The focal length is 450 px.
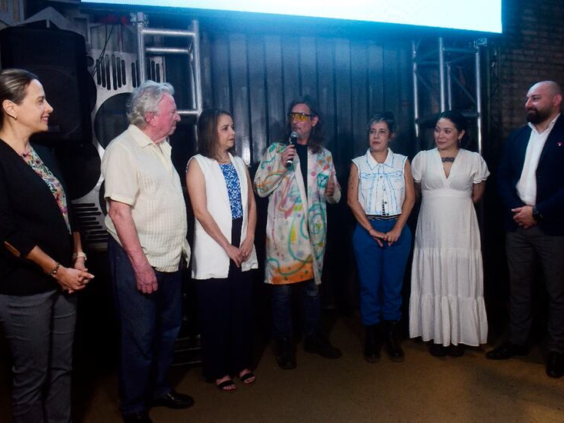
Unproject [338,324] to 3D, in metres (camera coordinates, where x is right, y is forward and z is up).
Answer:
(0.44, 3.47, -0.86)

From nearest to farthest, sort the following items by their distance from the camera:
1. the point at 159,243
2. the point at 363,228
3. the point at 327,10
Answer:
the point at 159,243 → the point at 363,228 → the point at 327,10

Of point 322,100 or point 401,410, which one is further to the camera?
point 322,100

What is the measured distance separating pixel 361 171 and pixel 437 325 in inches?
41.5

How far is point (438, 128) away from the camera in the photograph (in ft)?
9.09

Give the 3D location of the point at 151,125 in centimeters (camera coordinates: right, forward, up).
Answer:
(-60, 206, 39)

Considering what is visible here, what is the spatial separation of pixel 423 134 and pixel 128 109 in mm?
2705

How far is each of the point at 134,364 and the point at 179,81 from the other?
212cm

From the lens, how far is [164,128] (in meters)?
2.09

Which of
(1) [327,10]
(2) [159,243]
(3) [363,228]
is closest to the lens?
(2) [159,243]

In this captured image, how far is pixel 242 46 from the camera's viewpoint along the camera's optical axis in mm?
3516

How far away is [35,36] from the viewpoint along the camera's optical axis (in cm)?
246

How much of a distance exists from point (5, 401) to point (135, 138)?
64.7 inches

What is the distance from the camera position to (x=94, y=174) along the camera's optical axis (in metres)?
2.99

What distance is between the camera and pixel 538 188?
2598 millimetres

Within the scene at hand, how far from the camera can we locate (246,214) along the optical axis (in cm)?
247

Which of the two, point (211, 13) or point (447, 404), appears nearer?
point (447, 404)

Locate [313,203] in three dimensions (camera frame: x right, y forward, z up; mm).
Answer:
(191, 2745, 49)

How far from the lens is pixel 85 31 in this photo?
311cm

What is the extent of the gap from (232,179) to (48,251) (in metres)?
1.01

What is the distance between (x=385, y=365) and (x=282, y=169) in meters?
1.31

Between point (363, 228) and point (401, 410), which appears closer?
point (401, 410)

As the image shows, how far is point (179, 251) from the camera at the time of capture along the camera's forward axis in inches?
82.5
